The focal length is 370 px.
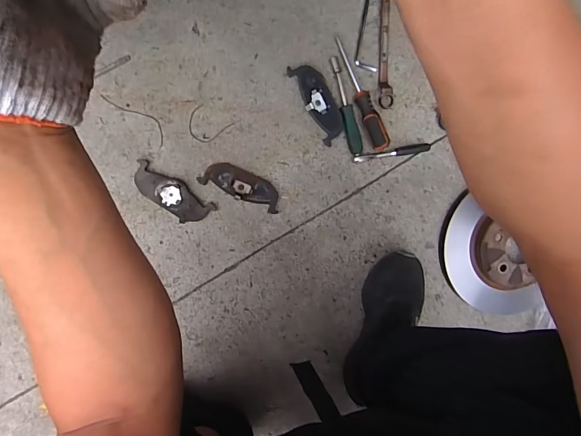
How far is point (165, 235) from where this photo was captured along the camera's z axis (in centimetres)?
63.3

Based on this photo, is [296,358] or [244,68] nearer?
[244,68]

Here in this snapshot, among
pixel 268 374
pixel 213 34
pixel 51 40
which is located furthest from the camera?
pixel 268 374

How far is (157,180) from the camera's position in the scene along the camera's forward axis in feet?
2.016

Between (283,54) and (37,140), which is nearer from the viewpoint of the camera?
(37,140)

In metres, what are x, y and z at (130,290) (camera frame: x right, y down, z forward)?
(-0.107, 0.048, 0.248)

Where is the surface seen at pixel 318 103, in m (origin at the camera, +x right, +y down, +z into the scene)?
(0.046, -0.193, 0.625)

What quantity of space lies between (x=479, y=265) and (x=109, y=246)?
656 mm

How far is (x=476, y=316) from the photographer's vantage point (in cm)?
74.2

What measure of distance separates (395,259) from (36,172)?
1.803 feet

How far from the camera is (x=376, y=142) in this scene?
64.3cm

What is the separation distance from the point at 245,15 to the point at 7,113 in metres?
0.525

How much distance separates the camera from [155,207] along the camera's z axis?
2.053 ft

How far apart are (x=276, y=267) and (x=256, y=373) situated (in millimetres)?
205

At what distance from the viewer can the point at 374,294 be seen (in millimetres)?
649

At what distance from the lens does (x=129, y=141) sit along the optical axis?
0.608 m

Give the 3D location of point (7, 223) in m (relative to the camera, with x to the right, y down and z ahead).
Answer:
(-0.145, 0.003, 0.190)

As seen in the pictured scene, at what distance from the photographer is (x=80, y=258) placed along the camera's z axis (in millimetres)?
219

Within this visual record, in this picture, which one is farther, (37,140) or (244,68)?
(244,68)

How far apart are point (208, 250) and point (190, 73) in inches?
11.58

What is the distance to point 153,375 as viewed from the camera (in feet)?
0.914

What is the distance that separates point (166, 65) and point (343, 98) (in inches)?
11.64

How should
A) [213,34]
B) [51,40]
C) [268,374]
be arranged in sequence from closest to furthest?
[51,40] < [213,34] < [268,374]
